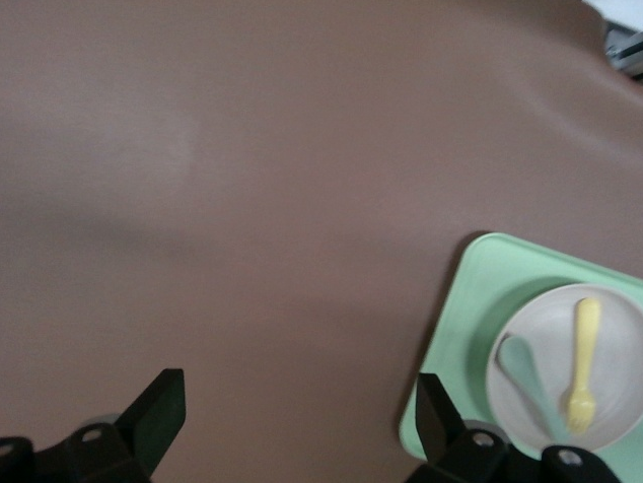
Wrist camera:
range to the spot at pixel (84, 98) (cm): 38.0
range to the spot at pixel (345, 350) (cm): 42.3
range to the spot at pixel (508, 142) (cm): 41.0
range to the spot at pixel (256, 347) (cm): 41.7
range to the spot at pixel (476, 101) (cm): 40.4
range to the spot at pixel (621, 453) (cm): 44.8
